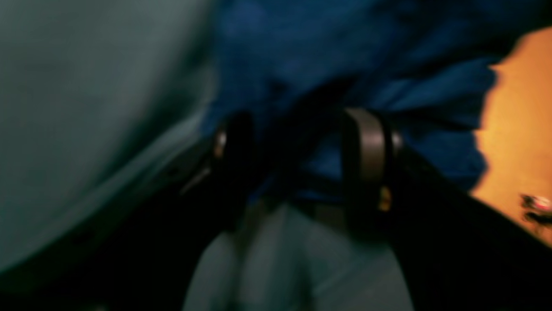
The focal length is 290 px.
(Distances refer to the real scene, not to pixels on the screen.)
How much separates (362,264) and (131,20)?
21.6 cm

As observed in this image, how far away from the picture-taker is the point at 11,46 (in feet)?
0.490

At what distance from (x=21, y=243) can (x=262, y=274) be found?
13.0 centimetres

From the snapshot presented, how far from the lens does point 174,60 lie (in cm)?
16.6

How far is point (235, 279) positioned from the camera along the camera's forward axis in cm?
18.9

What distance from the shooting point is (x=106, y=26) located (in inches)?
6.17

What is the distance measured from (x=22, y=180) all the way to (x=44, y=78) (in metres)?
0.053

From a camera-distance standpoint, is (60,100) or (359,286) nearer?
(60,100)

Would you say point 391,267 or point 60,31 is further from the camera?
point 391,267

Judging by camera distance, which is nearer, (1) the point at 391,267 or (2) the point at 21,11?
(2) the point at 21,11

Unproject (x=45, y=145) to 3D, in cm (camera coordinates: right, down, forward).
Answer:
(-11.6, -0.5, 15.6)

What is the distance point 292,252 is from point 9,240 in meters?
0.153

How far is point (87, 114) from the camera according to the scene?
159 mm

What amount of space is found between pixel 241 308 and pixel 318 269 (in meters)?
0.057

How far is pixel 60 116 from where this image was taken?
0.512 feet

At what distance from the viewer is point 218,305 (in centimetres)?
18.8

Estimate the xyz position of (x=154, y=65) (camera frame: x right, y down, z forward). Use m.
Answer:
(-0.066, -0.049, 0.164)

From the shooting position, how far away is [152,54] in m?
0.163

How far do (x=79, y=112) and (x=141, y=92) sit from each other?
3.1 cm

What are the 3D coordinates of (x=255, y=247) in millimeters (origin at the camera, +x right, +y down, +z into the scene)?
(-13, 60, 190)

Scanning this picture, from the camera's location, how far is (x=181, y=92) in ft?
0.557
